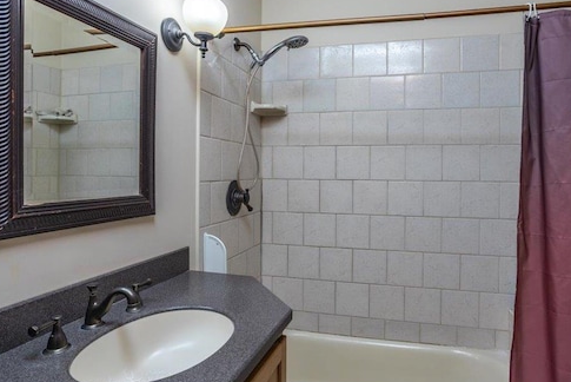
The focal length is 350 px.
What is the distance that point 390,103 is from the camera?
1.92 m

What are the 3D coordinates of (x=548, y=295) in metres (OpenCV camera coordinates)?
(0.85, 0.34, 1.05)

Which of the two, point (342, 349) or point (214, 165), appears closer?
point (214, 165)

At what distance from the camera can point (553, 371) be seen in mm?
1045

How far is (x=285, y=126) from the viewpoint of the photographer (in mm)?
2142

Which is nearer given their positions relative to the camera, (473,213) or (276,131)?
(473,213)

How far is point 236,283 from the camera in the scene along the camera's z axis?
1300 millimetres

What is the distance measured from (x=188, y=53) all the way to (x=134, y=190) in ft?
2.10

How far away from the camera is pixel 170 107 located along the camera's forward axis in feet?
4.60

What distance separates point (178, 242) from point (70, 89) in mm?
691

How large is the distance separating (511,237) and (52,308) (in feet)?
6.50

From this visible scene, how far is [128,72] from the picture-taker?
1.21m

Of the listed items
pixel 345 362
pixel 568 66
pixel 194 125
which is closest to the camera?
pixel 568 66

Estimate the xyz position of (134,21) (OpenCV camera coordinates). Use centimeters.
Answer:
(-51, -58, 122)

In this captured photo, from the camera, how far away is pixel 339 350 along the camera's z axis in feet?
6.62

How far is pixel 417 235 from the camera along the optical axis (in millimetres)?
1917

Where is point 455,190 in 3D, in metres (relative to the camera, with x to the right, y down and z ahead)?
(0.95, 0.00, 1.84)

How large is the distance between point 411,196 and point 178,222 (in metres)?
1.24

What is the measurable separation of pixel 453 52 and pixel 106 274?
1.92 meters

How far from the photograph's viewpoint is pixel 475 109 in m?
1.78

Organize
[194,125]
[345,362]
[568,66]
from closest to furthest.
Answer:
[568,66]
[194,125]
[345,362]

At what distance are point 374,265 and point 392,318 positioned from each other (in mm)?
320

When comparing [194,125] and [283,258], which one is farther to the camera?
[283,258]
